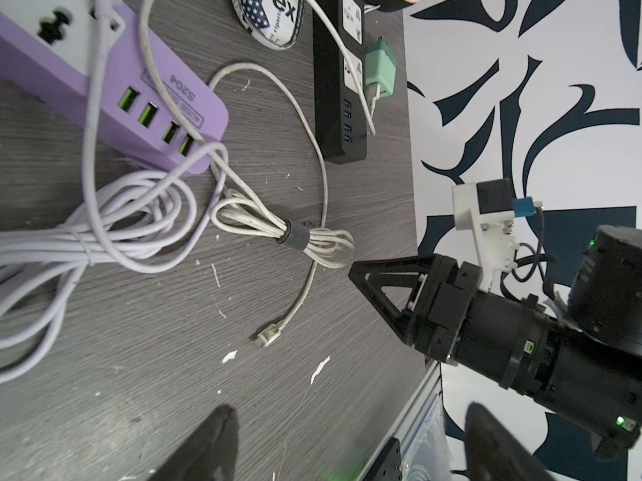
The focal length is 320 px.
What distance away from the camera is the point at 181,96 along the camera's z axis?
0.567 feet

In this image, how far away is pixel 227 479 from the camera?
0.091 m

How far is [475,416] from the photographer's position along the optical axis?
0.274 feet

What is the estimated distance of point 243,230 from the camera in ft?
0.788

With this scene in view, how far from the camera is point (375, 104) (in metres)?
0.409

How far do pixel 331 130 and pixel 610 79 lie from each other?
41.0cm

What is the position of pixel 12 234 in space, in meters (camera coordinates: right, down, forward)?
(-0.125, -0.002, 0.138)

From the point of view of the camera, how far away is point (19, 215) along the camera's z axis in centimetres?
14.8

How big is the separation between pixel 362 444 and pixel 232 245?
0.985ft

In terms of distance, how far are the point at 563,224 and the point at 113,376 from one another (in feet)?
1.850

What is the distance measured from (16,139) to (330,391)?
302 millimetres

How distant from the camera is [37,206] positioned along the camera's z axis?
0.502 ft

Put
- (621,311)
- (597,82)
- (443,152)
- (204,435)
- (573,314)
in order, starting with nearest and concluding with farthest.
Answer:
(204,435) < (621,311) < (573,314) < (597,82) < (443,152)

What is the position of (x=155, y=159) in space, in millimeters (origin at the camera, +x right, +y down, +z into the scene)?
(-87, -40, 174)

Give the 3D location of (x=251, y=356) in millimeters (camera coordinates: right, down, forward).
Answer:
(-53, 85, 249)

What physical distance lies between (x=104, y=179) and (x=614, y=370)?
297mm

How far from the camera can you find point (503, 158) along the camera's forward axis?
1.608 ft

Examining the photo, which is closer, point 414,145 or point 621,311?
point 621,311

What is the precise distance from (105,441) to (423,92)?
0.589m

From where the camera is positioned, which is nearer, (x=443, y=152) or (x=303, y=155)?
(x=303, y=155)

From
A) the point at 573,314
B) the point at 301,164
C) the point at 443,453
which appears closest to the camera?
the point at 573,314

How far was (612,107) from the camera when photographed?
0.406m

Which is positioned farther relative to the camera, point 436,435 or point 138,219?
point 436,435
